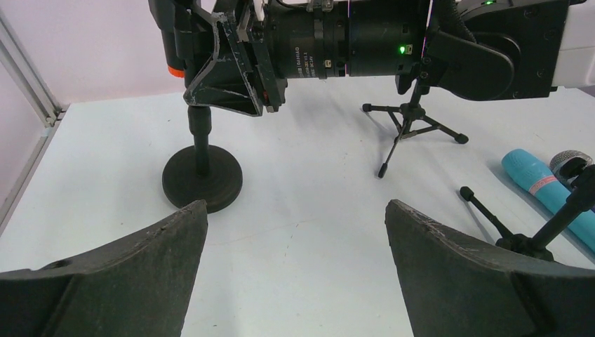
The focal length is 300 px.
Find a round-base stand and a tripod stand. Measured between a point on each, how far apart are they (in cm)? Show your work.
Round-base stand: at (213, 187), depth: about 42.3 cm
Tripod stand: at (410, 109), depth: about 48.8 cm
Difference in the image plane: about 32.4 cm
Depth difference = 48.8 - 42.3 = 6.5 cm
Total distance = sqrt(difference in the image plane^2 + depth difference^2) = sqrt(32.4^2 + 6.5^2) = 33.0 cm
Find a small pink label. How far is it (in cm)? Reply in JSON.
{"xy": [550, 178], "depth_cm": 42.2}
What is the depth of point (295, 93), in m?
0.648
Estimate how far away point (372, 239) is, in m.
0.388
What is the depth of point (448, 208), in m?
0.428
